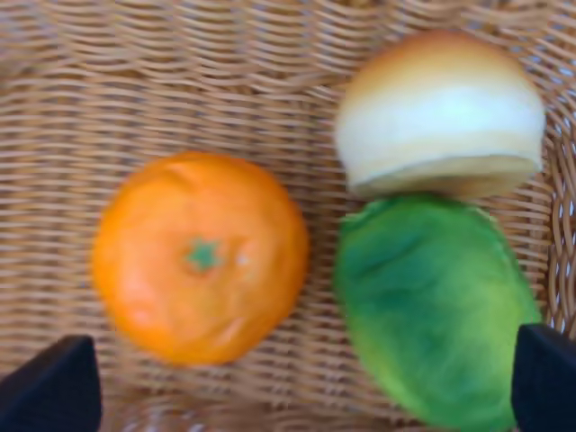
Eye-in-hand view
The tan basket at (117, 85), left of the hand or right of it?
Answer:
Left
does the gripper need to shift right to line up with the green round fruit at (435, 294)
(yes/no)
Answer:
Yes
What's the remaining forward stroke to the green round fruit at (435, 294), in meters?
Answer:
~0.041 meters
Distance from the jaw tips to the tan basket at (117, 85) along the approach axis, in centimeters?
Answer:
~13.0 centimeters
